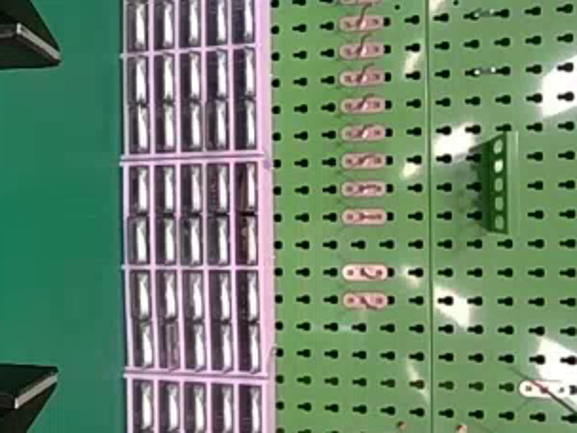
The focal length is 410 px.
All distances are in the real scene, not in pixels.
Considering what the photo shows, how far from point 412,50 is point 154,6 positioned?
45.2cm

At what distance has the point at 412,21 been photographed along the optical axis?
29.60 inches

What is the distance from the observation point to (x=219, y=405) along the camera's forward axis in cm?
61.9

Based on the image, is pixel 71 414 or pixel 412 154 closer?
pixel 71 414

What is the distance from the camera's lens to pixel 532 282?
726 millimetres

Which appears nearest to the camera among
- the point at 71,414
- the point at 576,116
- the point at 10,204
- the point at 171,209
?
the point at 10,204

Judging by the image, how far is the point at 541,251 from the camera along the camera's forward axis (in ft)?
2.380

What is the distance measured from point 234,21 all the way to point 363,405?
68.3 centimetres

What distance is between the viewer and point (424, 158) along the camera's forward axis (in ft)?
2.423

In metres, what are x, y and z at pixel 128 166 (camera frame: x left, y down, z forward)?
(0.249, -0.078, 0.617)

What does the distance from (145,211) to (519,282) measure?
0.634 meters

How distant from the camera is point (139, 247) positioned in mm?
614

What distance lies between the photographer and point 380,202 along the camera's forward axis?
74.2 cm

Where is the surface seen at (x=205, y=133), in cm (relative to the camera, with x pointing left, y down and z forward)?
(12.5, -12.4, 61.0)

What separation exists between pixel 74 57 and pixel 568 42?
2.596 feet

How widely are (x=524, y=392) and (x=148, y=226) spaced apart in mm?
687

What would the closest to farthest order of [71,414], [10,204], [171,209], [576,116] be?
[10,204] < [71,414] < [171,209] < [576,116]

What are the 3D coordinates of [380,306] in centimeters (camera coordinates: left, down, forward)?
(-16.2, 16.0, 74.3)

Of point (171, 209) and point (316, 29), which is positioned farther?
point (316, 29)

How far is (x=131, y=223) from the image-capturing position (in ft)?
2.021

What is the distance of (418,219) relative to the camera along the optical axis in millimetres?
739

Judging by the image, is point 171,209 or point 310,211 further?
point 310,211

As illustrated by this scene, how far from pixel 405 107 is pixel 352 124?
97mm
